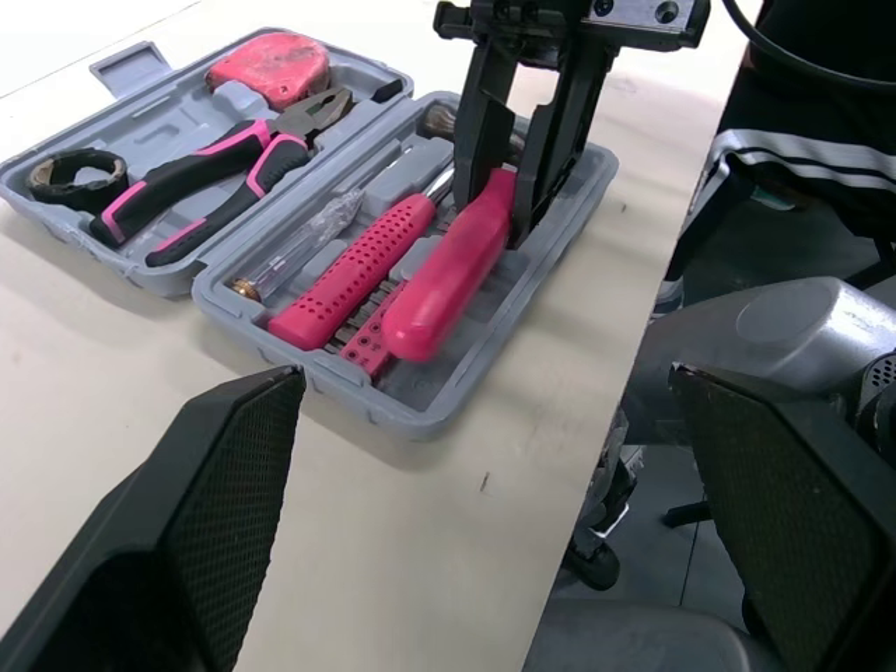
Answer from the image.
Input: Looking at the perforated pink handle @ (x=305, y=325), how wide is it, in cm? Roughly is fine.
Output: Roughly 2cm.
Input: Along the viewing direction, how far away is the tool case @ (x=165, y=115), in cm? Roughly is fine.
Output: Roughly 30cm.
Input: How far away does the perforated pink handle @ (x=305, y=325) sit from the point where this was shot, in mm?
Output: Roughly 207mm.
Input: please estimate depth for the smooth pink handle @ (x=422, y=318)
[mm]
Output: Roughly 184mm.
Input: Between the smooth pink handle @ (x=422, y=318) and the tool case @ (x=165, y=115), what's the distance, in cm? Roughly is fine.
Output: Roughly 21cm.
